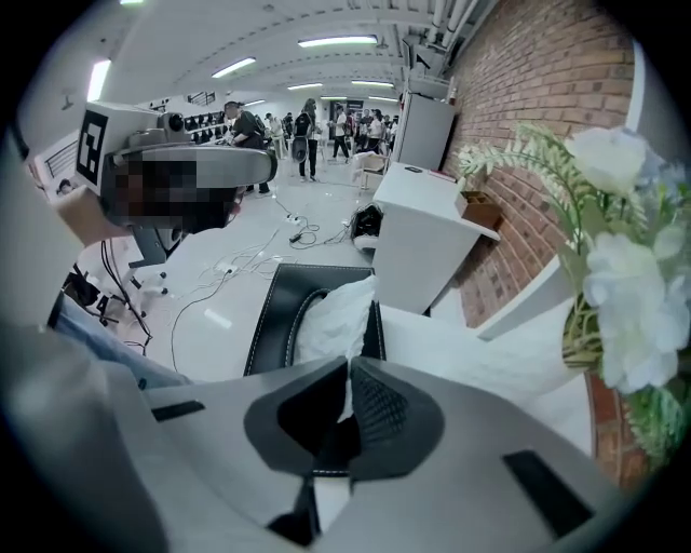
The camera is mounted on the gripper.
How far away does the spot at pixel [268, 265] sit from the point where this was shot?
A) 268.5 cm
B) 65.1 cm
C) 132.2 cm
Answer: C
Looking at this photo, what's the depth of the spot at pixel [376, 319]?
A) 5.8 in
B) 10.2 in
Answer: A
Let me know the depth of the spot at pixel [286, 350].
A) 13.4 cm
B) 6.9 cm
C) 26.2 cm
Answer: A
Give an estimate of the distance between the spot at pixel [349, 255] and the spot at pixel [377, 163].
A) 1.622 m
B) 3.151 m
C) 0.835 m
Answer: A
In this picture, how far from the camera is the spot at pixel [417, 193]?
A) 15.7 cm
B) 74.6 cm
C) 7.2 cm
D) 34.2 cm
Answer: B
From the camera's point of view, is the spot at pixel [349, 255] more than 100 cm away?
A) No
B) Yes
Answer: B
